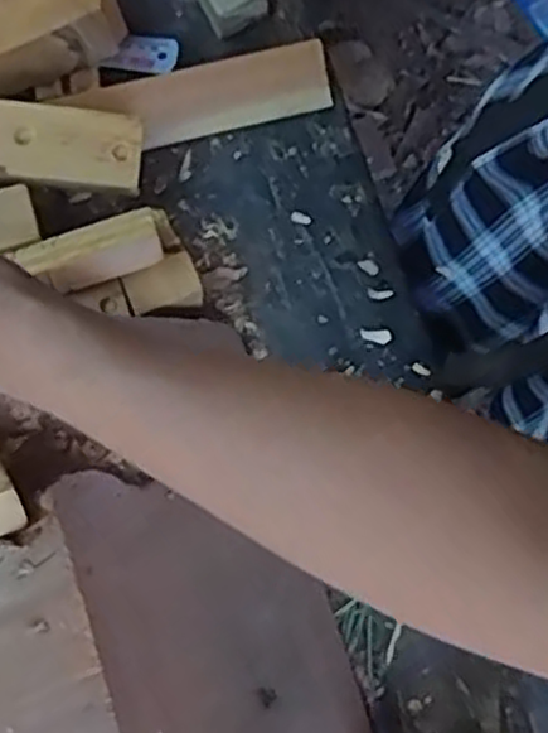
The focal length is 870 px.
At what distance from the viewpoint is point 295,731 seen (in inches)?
19.91

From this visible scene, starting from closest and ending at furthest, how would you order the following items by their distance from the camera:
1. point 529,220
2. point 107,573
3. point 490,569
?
1. point 490,569
2. point 107,573
3. point 529,220

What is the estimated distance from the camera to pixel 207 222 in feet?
2.128

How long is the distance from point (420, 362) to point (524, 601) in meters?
0.387

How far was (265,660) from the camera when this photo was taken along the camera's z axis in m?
0.513

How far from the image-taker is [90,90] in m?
0.646

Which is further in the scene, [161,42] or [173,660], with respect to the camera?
[161,42]

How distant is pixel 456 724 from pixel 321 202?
37.4 centimetres

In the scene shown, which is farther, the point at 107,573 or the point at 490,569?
the point at 107,573

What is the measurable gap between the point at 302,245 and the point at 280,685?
30.9 centimetres

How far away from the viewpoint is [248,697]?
1.607 feet

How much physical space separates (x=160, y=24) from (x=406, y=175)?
68.7 cm

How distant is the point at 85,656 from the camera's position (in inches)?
16.18

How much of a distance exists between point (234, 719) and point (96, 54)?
473 mm

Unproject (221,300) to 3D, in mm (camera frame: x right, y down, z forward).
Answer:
(-39, -46, 635)

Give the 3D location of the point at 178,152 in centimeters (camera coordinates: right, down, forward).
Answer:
(-7.2, -15.8, 65.8)

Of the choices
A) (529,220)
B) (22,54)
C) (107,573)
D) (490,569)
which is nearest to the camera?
(490,569)

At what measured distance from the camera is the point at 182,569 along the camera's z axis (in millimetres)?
493

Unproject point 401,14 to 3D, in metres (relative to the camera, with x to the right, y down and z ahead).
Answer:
(0.186, -0.525, 1.387)

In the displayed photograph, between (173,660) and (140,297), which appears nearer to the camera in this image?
(173,660)

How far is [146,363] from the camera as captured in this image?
27.7 cm

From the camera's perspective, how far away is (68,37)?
60.8 cm

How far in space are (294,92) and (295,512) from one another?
0.464 m
